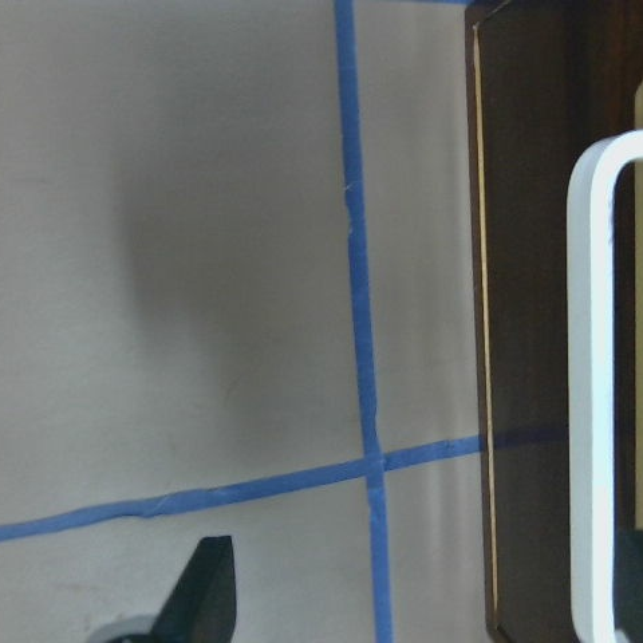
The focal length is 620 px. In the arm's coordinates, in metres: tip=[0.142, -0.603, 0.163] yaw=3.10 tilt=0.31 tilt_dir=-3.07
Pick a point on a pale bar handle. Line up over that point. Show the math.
Pale bar handle: at (592, 403)
Spot straight below the gripper: (300, 413)
Offset right in the image ≈ 0.059 m
Offset up in the image ≈ 0.030 m
Image right, in the arm's axes = (cos(yaw), sin(yaw)) = (cos(3.10), sin(3.10)) = (-0.999, 0.042)
Image up, in the arm's axes = (-sin(yaw), cos(yaw)) = (-0.042, -0.999)
Move = offset right × image right + offset up × image up = 0.059 × (-0.999, 0.042) + 0.030 × (-0.042, -0.999) = (-0.060, -0.027) m
Target = tip + move = (0.142, -0.603) + (-0.060, -0.027) = (0.082, -0.630) m
Length of the move = √((-0.060)² + (-0.027)²) = 0.066 m
Lined up before moving (within 0.02 m)? 0.066 ≥ 0.02, so no
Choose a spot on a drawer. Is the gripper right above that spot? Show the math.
Drawer: at (529, 336)
Spot straight below the gripper: (300, 413)
Offset right in the image ≈ 0.098 m
Offset up in the image ≈ 0.040 m
Image right, in the arm's axes = (cos(yaw), sin(yaw)) = (cos(3.10), sin(3.10)) = (-0.999, 0.042)
Image up, in the arm's axes = (-sin(yaw), cos(yaw)) = (-0.042, -0.999)
Move = offset right × image right + offset up × image up = 0.098 × (-0.999, 0.042) + 0.040 × (-0.042, -0.999) = (-0.100, -0.036) m
Target = tip + move = (0.142, -0.603) + (-0.100, -0.036) = (0.042, -0.639) m
Length of the move = √((-0.100)² + (-0.036)²) = 0.106 m
Lined up (within 0.02 m)? 0.106 ≥ 0.02, so no
